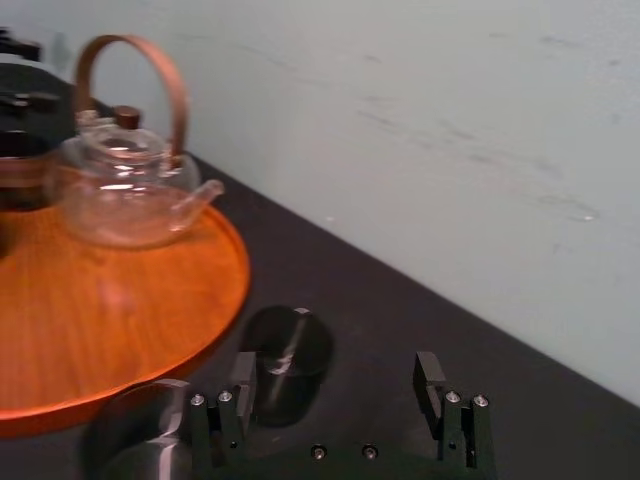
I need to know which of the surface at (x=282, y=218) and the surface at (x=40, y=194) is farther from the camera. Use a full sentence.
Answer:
Comparing how far the surface at (x=282, y=218) and the surface at (x=40, y=194) are from the camera, the farther is the surface at (x=282, y=218).
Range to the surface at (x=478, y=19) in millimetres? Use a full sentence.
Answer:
From the lens, the surface at (x=478, y=19) is about 382 mm away.
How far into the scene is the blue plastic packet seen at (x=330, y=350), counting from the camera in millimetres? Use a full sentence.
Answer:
This image doesn't seem to have a blue plastic packet in it.
